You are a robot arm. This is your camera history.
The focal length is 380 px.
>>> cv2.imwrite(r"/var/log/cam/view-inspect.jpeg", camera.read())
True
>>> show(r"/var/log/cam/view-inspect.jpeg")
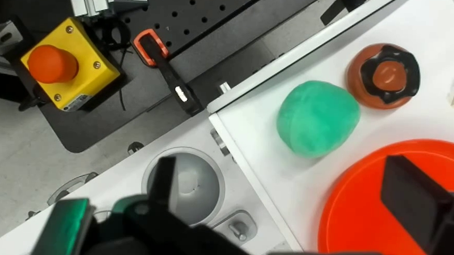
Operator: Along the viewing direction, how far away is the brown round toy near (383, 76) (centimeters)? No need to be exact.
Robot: Roughly 33 centimeters
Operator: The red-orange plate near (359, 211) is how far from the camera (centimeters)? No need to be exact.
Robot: Roughly 36 centimeters
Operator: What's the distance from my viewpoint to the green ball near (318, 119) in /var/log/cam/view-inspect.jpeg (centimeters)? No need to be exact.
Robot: Roughly 30 centimeters
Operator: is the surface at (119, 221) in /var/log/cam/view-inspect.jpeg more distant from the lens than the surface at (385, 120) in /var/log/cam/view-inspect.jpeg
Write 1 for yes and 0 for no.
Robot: 0
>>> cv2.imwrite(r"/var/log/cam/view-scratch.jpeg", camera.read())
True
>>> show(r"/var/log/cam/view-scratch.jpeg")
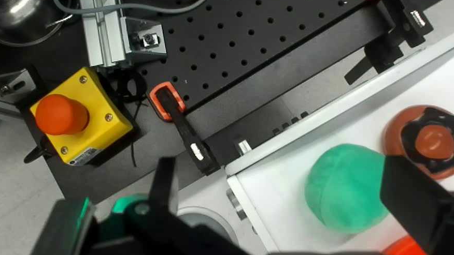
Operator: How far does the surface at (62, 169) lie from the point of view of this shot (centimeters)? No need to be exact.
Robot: Roughly 44 centimeters
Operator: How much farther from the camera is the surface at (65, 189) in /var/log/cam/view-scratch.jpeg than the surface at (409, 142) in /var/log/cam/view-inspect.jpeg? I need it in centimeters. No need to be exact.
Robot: 9 centimeters
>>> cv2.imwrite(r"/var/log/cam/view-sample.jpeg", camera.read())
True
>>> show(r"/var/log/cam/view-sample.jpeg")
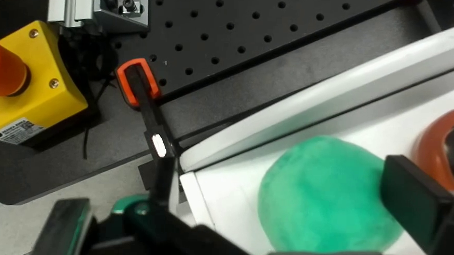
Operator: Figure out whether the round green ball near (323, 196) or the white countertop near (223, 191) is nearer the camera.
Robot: The round green ball
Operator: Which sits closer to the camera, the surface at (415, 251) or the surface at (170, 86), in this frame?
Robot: The surface at (415, 251)
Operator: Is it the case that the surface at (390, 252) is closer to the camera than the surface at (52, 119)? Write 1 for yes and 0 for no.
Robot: 1
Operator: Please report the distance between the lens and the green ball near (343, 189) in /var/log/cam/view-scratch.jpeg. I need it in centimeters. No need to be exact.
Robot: Roughly 26 centimeters
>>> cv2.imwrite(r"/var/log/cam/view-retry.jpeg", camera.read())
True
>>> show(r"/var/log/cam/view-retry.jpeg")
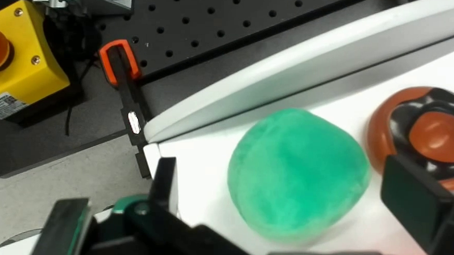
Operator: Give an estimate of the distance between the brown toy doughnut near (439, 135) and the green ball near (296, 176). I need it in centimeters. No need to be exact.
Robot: Roughly 9 centimeters
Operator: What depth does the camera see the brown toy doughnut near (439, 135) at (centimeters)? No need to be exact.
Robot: Roughly 20 centimeters
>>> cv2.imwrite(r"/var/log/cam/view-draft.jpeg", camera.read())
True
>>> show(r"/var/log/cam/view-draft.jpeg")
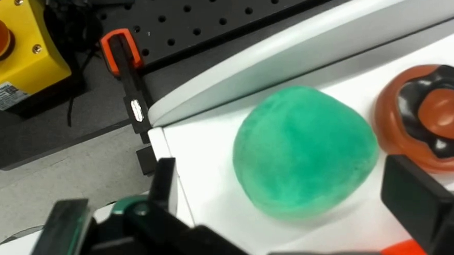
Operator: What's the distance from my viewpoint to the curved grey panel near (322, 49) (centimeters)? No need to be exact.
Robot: Roughly 21 centimeters
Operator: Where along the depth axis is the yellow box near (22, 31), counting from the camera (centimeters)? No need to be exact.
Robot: Roughly 30 centimeters
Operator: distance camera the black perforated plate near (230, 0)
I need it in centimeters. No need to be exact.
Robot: Roughly 35 centimeters
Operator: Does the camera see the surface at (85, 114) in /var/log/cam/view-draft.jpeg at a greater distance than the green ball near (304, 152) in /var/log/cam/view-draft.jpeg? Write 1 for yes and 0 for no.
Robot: 1
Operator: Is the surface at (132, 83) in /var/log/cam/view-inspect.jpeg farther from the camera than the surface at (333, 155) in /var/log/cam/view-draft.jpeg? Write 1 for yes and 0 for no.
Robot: 1
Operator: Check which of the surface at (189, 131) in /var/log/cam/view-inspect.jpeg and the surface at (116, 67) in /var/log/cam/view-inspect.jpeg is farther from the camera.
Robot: The surface at (189, 131) in /var/log/cam/view-inspect.jpeg
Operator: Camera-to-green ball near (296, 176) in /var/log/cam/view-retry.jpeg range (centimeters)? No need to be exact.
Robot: Roughly 17 centimeters
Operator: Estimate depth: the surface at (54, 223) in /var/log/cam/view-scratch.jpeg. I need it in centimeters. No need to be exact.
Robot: Roughly 10 centimeters
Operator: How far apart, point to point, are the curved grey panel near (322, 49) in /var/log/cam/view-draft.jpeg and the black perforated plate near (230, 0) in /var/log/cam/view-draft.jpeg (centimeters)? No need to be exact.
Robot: Roughly 17 centimeters
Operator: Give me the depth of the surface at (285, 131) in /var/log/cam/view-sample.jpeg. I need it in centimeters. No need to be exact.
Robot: Roughly 22 centimeters
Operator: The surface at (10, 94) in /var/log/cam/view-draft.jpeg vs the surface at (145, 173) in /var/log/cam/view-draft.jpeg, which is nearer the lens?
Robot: The surface at (10, 94) in /var/log/cam/view-draft.jpeg
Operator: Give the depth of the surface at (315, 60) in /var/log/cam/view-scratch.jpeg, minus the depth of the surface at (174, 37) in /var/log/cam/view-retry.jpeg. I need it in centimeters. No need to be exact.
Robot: 9 centimeters
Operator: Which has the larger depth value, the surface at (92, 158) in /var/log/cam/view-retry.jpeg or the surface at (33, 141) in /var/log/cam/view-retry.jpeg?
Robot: The surface at (92, 158) in /var/log/cam/view-retry.jpeg
